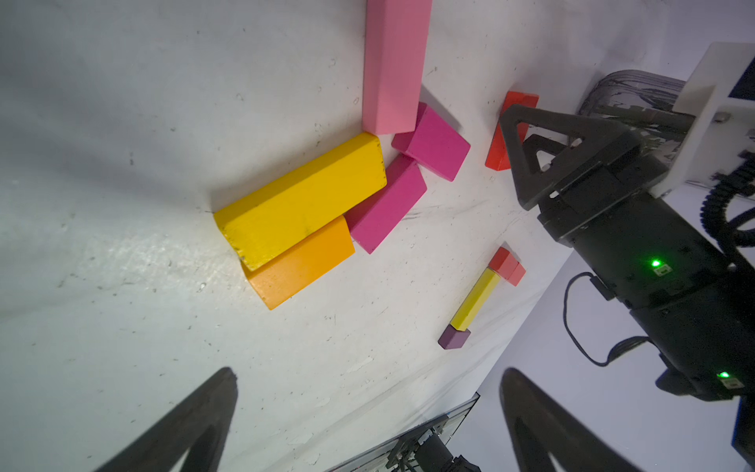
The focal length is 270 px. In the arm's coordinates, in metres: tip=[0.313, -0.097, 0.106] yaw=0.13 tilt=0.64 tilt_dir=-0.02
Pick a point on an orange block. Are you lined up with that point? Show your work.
Orange block: at (323, 249)
Going straight down, the gripper lands at: (292, 269)
Error right in the picture ≈ 0.020 m
Error up in the picture ≈ 0.004 m
Picture right, in the arm's axes = (cos(yaw), sin(yaw)) = (cos(0.13), sin(0.13)) = (0.992, 0.130)
Picture up, in the arm's axes = (-sin(yaw), cos(yaw)) = (-0.130, 0.992)
Move = error right × picture right + error up × picture up = 0.020 × (0.992, 0.130) + 0.004 × (-0.130, 0.992) = (0.019, 0.007) m
Goal = tip + move = (0.313, -0.097) + (0.019, 0.007) = (0.332, -0.090) m
Length of the move = √(0.019² + 0.007²) = 0.02025 m
Lined up (within 0.02 m)? 0.02025 ≥ 0.02, so no
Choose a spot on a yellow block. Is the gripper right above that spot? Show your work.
Yellow block: at (263, 223)
Going straight down, the gripper lands at: (292, 269)
Error right in the picture ≈ -0.009 m
Error up in the picture ≈ 0.030 m
Picture right, in the arm's axes = (cos(yaw), sin(yaw)) = (cos(0.13), sin(0.13)) = (0.992, 0.130)
Picture up, in the arm's axes = (-sin(yaw), cos(yaw)) = (-0.130, 0.992)
Move = error right × picture right + error up × picture up = -0.009 × (0.992, 0.130) + 0.030 × (-0.130, 0.992) = (-0.013, 0.029) m
Goal = tip + move = (0.313, -0.097) + (-0.013, 0.029) = (0.300, -0.068) m
Length of the move = √((-0.013)² + 0.029²) = 0.032 m
Lined up (within 0.02 m)? 0.032 ≥ 0.02, so no
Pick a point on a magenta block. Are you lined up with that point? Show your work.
Magenta block: at (433, 144)
Going straight down, the gripper lands at: (292, 269)
Error right in the picture ≈ 0.101 m
Error up in the picture ≈ 0.048 m
Picture right, in the arm's axes = (cos(yaw), sin(yaw)) = (cos(0.13), sin(0.13)) = (0.992, 0.130)
Picture up, in the arm's axes = (-sin(yaw), cos(yaw)) = (-0.130, 0.992)
Move = error right × picture right + error up × picture up = 0.101 × (0.992, 0.130) + 0.048 × (-0.130, 0.992) = (0.094, 0.061) m
Goal = tip + move = (0.313, -0.097) + (0.094, 0.061) = (0.407, -0.036) m
Length of the move = √(0.094² + 0.061²) = 0.112 m
Lined up (within 0.02 m)? 0.112 ≥ 0.02, so no
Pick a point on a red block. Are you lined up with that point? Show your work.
Red block: at (496, 163)
Going straight down, the gripper lands at: (292, 269)
Error right in the picture ≈ 0.189 m
Error up in the picture ≈ 0.020 m
Picture right, in the arm's axes = (cos(yaw), sin(yaw)) = (cos(0.13), sin(0.13)) = (0.992, 0.130)
Picture up, in the arm's axes = (-sin(yaw), cos(yaw)) = (-0.130, 0.992)
Move = error right × picture right + error up × picture up = 0.189 × (0.992, 0.130) + 0.020 × (-0.130, 0.992) = (0.185, 0.044) m
Goal = tip + move = (0.313, -0.097) + (0.185, 0.044) = (0.498, -0.053) m
Length of the move = √(0.185² + 0.044²) = 0.190 m
Lined up (within 0.02 m)? 0.190 ≥ 0.02, so no
